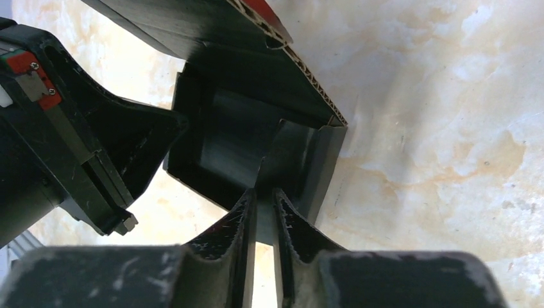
> please estimate depth for the spot at x=119, y=130
Reply in plain English.
About 162 millimetres.
> What's the depth to the spot at x=72, y=285? Reply in plain English.
Its depth is about 30 millimetres.
> Can you tell how far the spot at x=84, y=201 is from the camera? Reply in plain English.
About 127 millimetres.
> How far does the spot at x=389, y=210 lie from the point of view of this shot? Reply in plain English.
Around 156 millimetres.
> Tell me the distance between the camera and the spot at x=482, y=66. Reply in plain English.
The spot at x=482, y=66 sits about 128 millimetres away.
> Which sits closer to the camera, the spot at x=53, y=167 or the spot at x=377, y=92, in this frame? Reply in plain English.
Looks like the spot at x=53, y=167.
> Give an estimate of the distance between the spot at x=482, y=66 and the spot at x=119, y=130. Reply in plain English.
Straight line: 193 millimetres.
